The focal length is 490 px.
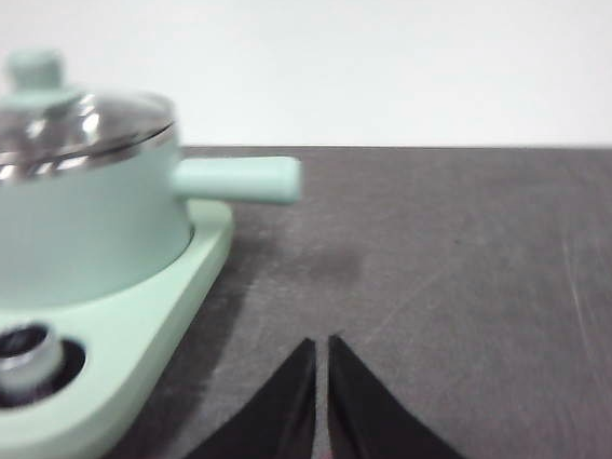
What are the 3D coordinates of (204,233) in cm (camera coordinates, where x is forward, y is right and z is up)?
(36.9, -7.6, -0.3)

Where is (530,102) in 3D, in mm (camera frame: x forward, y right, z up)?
(667, 309, 175)

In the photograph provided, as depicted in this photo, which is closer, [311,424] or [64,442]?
[311,424]

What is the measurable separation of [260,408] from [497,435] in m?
0.22

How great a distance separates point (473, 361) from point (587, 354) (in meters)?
0.07

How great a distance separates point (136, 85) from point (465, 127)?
0.48 m

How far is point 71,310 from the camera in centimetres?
28.9

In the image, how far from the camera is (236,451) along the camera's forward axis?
0.240ft

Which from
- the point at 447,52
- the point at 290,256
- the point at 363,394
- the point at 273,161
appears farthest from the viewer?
the point at 447,52

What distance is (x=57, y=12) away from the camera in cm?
69.4

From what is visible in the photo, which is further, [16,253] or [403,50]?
[403,50]

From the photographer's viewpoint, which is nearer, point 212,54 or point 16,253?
point 16,253

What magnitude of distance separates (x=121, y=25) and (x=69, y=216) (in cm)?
52.2

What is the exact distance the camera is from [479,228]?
0.47m

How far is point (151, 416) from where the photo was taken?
28.6cm

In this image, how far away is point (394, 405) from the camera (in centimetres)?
8.6

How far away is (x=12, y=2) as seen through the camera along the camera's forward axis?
2.275 ft

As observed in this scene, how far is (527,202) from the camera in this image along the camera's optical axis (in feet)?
1.72

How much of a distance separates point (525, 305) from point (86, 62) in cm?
67.4

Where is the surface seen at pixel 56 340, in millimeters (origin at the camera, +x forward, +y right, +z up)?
(244, -123, -55)

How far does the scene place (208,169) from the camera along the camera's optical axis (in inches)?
12.44

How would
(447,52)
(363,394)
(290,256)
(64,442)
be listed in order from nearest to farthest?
(363,394)
(64,442)
(290,256)
(447,52)

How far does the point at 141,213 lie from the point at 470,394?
22.6cm
